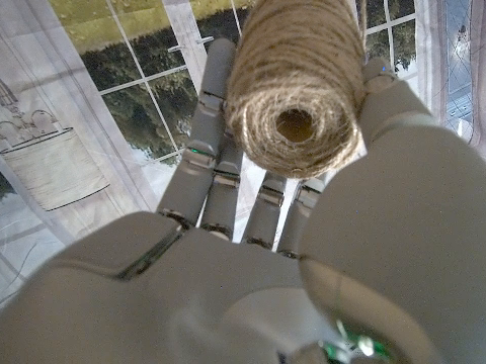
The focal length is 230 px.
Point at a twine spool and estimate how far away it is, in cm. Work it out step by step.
Position in the image: (295, 96)
Endpoints: (228, 89), (362, 89)
Size in pixels = 362 − 228 = 134 px
Physical size ≈ 5.4 cm
Distance from the camera = focal length × physical size ÷ size in pixels = 230 × 5.4 ÷ 134 = 9.3 cm
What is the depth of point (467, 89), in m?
0.677
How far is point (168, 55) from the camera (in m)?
0.400
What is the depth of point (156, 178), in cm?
45.9
